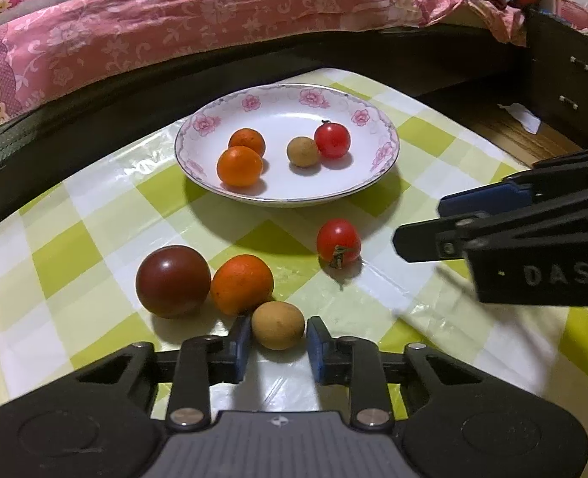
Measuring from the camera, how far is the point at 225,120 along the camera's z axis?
28.4cm

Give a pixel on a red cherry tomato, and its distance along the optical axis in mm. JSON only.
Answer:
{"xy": [338, 242], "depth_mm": 183}

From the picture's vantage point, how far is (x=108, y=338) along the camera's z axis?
156mm

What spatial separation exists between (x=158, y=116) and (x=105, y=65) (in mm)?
82

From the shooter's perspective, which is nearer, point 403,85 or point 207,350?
point 207,350

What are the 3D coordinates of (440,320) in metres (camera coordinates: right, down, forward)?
(0.088, 0.048, 0.170)

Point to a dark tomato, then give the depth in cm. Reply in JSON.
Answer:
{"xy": [173, 280], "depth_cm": 15.0}

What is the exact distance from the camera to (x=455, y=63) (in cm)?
63.5

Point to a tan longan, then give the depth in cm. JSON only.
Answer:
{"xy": [277, 325], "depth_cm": 14.4}

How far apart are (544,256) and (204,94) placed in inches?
13.30

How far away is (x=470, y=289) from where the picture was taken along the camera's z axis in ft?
0.600

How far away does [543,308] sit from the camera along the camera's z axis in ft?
0.555

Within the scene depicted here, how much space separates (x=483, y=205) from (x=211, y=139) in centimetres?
22.4

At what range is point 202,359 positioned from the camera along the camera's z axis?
0.287 ft

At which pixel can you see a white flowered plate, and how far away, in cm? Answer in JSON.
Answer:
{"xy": [387, 153], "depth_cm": 22.7}

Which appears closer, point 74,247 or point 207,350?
point 207,350

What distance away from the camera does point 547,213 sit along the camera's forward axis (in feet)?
0.246

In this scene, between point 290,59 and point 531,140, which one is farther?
point 531,140

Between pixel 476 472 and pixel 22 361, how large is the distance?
0.759 feet

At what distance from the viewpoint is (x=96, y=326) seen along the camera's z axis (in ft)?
0.526

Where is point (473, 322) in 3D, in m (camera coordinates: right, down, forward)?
(0.111, 0.050, 0.167)
